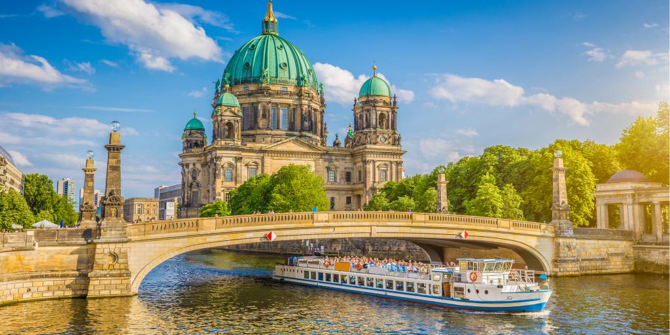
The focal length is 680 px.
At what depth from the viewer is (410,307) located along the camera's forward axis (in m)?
39.6

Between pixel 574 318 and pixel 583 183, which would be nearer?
pixel 574 318

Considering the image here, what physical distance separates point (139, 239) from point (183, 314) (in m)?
5.49

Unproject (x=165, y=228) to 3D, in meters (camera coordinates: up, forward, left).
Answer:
(-3.50, 39.44, 9.82)

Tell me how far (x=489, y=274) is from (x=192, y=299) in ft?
57.7

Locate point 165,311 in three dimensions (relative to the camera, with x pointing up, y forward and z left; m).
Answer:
(-7.68, 36.44, 9.08)

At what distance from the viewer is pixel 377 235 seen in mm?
44250

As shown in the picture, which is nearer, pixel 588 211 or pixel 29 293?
pixel 29 293

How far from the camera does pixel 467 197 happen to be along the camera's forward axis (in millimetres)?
74375

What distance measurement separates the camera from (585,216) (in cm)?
6475

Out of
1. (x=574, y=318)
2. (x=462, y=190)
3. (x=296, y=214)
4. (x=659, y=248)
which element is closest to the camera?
(x=574, y=318)

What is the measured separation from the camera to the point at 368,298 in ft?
142

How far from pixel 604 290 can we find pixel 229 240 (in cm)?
2448

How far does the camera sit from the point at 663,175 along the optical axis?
2377 inches

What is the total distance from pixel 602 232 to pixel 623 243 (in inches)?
101

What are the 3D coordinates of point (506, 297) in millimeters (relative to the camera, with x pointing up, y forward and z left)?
(-7162, 37594, -9435)

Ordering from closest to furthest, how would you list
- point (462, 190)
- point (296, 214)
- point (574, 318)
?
point (574, 318) < point (296, 214) < point (462, 190)

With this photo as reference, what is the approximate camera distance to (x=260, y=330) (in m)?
32.0

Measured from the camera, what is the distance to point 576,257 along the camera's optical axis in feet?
173

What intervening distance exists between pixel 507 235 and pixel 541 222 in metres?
17.9

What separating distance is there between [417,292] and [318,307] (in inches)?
252

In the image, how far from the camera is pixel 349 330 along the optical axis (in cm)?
3238

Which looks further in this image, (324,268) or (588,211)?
(588,211)
